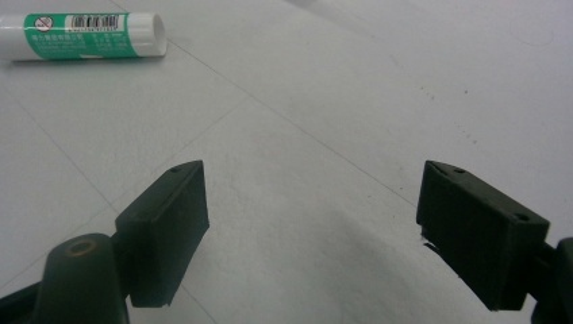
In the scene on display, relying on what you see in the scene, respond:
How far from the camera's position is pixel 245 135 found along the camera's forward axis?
15.7 cm

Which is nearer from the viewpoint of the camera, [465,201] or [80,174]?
[465,201]

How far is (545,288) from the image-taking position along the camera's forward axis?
0.06m

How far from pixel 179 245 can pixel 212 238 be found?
53 millimetres

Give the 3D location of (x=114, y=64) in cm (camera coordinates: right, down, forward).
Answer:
(-10.7, -6.2, 18.2)

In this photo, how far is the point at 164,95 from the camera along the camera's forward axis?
17.0cm

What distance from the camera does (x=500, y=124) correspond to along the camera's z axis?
16.8 cm

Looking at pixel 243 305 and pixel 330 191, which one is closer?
pixel 243 305

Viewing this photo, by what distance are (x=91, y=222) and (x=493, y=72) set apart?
0.811 feet

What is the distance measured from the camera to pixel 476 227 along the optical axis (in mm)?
73

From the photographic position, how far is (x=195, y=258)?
0.12 m

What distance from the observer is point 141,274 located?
67mm

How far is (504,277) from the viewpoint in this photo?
6.7cm

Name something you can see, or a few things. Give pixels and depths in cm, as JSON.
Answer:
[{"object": "glue stick", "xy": [87, 35], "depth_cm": 16.6}]

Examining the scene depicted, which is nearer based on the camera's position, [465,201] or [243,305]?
[465,201]

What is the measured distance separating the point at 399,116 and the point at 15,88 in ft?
0.73

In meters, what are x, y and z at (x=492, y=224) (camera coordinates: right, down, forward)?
(0.049, 0.015, 0.068)

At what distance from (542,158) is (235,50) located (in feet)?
0.62
